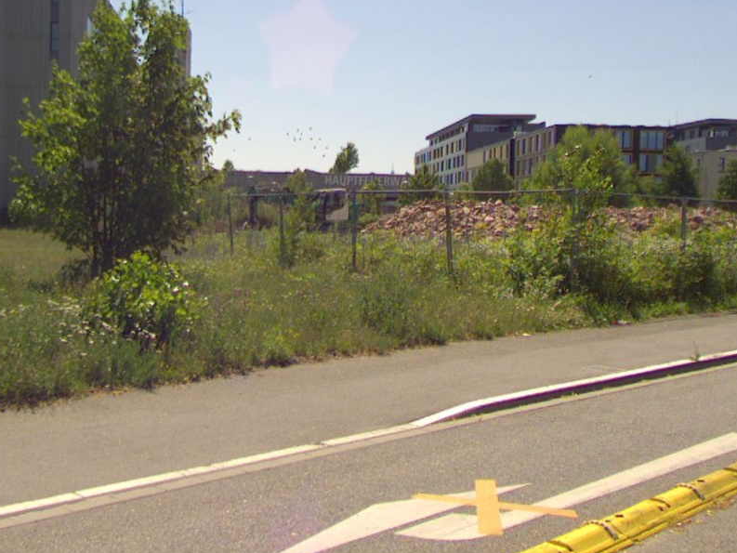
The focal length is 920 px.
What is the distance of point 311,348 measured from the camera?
982cm

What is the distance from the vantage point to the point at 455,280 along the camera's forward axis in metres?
16.9

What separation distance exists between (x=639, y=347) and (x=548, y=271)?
11.9 feet

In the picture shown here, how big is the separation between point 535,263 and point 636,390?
668 centimetres

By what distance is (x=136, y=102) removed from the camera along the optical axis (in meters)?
17.4

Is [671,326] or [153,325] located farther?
[671,326]

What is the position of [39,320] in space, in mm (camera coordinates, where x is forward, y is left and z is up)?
(8080, 2982, -389)

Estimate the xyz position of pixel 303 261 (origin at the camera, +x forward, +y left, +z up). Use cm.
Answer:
(2341, 168, 36)

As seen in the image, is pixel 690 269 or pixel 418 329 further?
pixel 690 269

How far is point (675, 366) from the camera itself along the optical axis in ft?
34.5

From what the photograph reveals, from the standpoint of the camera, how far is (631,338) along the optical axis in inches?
489

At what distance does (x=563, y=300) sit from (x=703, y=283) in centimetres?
513

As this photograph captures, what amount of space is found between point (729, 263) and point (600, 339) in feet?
27.2

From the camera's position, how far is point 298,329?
32.9 feet

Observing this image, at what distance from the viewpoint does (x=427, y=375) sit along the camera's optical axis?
8972 mm

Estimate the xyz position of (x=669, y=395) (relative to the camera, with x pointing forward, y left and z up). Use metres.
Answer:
(8.91, -2.67, -1.02)

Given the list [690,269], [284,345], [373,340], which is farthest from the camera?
[690,269]

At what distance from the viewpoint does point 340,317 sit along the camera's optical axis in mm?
11322

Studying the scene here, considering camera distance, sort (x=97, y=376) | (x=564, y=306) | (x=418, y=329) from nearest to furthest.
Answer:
(x=97, y=376) → (x=418, y=329) → (x=564, y=306)

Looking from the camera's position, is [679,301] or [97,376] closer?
[97,376]

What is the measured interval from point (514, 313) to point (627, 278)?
406cm

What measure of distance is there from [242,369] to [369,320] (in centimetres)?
263

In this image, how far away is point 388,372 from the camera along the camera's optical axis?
9.11 m
